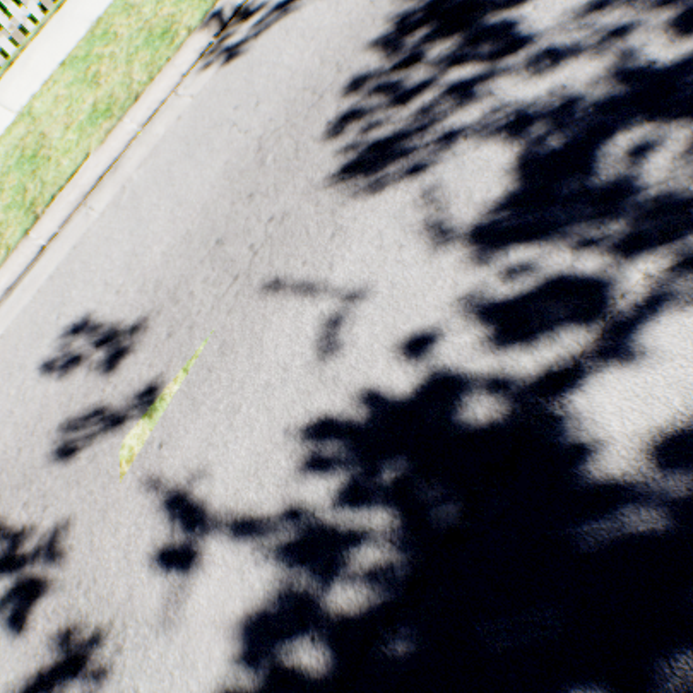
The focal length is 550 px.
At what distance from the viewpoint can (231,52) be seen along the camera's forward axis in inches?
198

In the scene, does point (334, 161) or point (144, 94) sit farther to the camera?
point (144, 94)

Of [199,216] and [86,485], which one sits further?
[199,216]

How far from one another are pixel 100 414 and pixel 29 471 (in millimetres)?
664

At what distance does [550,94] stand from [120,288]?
3.19 m

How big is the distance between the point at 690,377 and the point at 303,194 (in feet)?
8.30

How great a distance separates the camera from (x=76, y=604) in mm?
2998

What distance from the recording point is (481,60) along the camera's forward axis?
3.71 metres

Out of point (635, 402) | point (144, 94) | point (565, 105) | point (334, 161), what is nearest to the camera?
point (635, 402)

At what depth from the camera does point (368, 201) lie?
354 cm

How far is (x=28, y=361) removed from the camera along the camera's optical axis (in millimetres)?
4206

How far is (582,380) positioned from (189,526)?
215 centimetres

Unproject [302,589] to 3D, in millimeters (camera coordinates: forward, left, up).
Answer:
(2554, 220, -1173)

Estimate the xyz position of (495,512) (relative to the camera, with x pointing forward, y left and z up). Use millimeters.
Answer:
(2396, -641, -730)

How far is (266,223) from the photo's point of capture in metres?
3.83

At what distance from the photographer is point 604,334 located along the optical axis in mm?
2584

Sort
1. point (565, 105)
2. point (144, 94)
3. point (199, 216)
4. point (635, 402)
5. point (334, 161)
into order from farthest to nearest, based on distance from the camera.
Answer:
point (144, 94) → point (199, 216) → point (334, 161) → point (565, 105) → point (635, 402)

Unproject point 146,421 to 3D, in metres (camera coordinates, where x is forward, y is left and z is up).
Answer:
(3.43, 1.30, -0.49)

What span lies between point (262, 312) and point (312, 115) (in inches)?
65.5

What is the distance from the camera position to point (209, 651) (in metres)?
2.58

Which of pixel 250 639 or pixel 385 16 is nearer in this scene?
pixel 250 639

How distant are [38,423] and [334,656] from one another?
9.09 feet

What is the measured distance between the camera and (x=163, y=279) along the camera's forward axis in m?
4.00
